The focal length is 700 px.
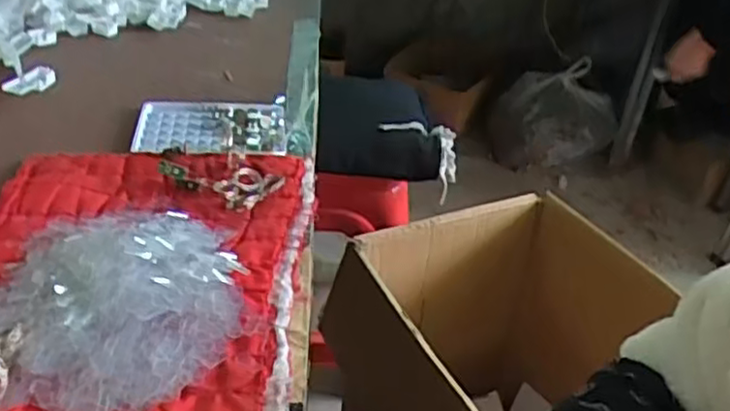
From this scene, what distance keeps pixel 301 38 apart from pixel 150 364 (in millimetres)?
535

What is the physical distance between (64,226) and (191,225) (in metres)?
0.087

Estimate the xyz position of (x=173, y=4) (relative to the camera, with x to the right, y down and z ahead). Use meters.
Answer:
(-0.245, -0.257, 0.901)

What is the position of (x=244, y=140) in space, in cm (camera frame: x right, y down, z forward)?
(-10.7, -5.8, 62.4)

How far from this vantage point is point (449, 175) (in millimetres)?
1118

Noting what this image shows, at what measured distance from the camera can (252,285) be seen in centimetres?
46.6

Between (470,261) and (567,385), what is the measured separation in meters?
0.334

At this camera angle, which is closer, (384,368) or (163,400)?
(163,400)

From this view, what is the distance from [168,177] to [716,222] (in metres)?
1.771

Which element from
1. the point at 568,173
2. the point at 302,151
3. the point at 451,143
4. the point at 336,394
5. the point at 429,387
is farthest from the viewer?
the point at 568,173

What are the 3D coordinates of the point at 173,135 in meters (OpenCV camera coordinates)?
(-0.172, -0.063, 0.632)

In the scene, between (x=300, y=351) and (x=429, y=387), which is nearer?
(x=300, y=351)

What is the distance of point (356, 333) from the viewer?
2.890ft

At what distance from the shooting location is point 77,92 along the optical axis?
72.5 cm

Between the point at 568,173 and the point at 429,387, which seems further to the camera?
the point at 568,173

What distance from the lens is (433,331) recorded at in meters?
1.067

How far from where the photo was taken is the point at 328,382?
4.283ft

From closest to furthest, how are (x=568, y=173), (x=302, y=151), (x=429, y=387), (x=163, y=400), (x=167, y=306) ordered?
(x=163, y=400) → (x=167, y=306) → (x=302, y=151) → (x=429, y=387) → (x=568, y=173)

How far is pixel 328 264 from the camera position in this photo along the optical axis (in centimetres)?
156.8

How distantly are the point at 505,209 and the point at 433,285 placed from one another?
5.81 inches

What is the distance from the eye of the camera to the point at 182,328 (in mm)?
424

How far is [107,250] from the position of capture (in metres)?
0.453

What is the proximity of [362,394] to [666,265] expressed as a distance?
1.189m
